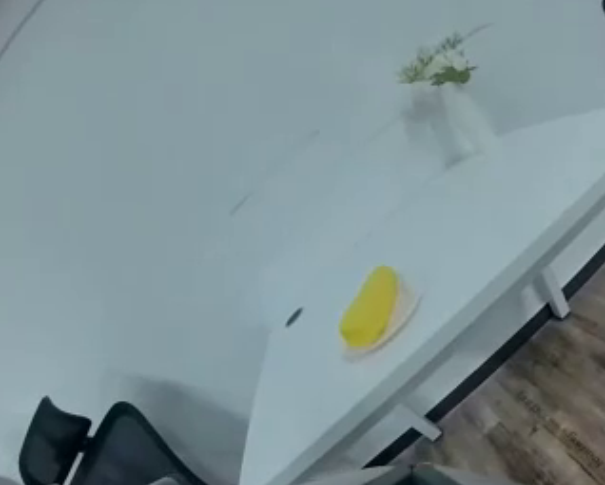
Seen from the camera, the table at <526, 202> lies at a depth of 13 in.
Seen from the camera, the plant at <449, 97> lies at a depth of 28 in.
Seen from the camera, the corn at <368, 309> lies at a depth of 13 in.
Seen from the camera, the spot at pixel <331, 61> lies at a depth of 33 in.
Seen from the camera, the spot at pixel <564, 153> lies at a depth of 14 in.
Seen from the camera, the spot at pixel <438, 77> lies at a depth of 27 in.
